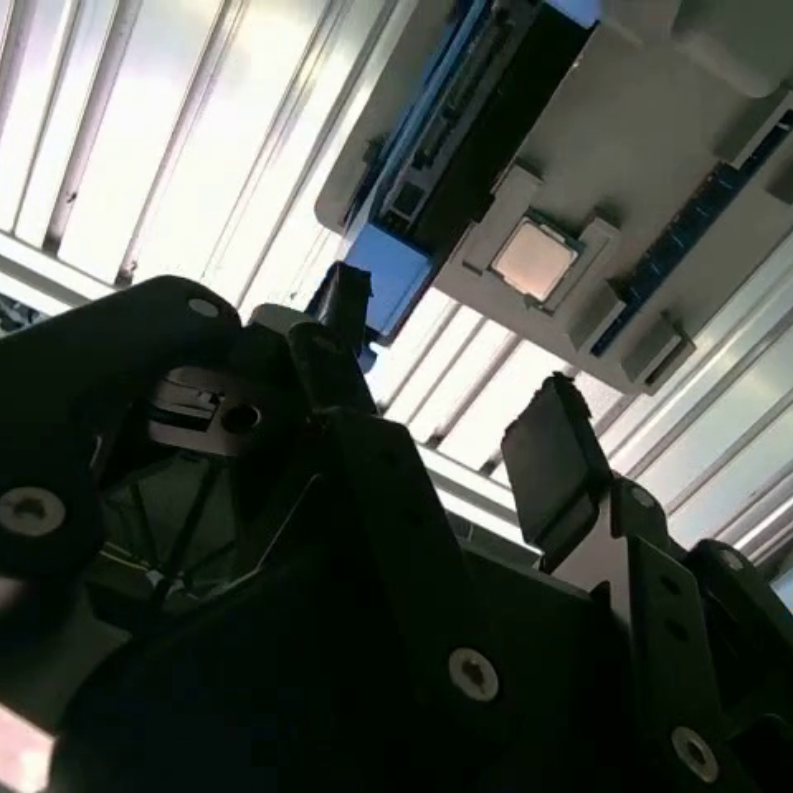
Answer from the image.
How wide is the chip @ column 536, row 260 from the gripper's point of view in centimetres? 3.2 centimeters.
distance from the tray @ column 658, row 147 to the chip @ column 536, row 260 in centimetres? 7.5 centimeters.
